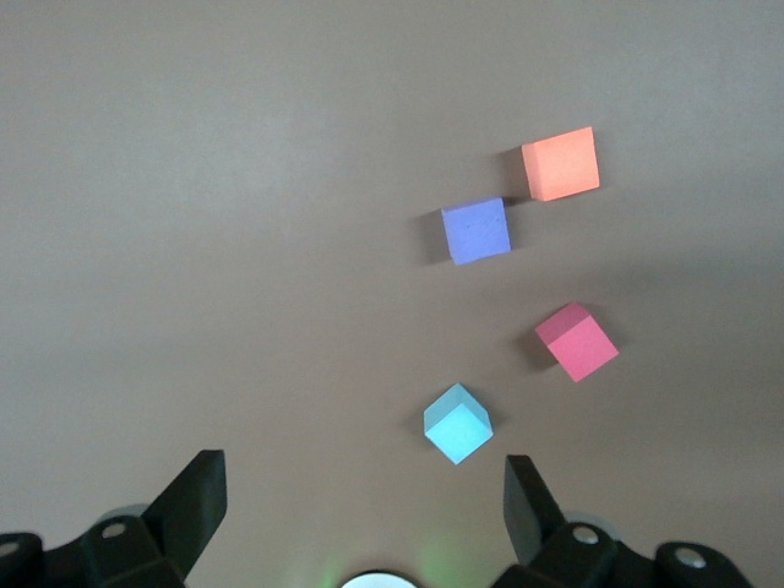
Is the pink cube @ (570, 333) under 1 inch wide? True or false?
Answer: False
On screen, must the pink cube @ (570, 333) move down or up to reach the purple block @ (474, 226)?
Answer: up
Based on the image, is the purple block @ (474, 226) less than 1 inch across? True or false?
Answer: False
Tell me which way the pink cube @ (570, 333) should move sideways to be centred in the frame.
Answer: left
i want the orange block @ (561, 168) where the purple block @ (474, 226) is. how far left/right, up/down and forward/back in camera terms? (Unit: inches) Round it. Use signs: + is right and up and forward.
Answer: (-3, -2, 1)
